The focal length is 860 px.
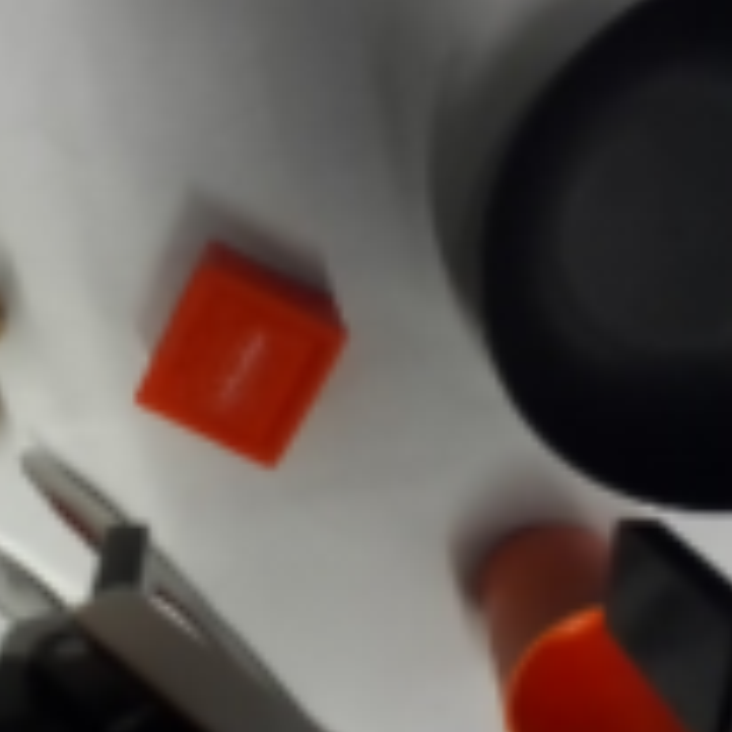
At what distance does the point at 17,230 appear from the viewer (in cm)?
32.2

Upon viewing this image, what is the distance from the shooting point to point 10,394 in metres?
0.34

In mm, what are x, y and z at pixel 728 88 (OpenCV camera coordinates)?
(124, -97, 339)

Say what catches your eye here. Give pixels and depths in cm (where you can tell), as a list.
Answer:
- cube (245, 351): 29.8 cm
- orange cup (586, 657)

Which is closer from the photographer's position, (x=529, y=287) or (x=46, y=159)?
(x=46, y=159)

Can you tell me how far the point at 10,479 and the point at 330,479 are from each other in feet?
0.45

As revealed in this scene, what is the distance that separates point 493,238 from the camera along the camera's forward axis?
0.31 metres

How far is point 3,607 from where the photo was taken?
1.075 feet

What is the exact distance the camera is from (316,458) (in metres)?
0.36

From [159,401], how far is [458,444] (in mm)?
132

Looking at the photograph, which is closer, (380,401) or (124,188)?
(124,188)

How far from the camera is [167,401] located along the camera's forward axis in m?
0.30

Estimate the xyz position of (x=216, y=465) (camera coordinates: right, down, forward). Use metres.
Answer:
(-0.063, 0.042, 0.356)

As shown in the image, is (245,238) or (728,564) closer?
(245,238)

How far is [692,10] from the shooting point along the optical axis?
11.70 inches

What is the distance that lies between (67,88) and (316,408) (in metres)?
0.16

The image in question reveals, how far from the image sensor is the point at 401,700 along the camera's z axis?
0.40 metres

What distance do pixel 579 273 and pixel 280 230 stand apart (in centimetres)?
11.5
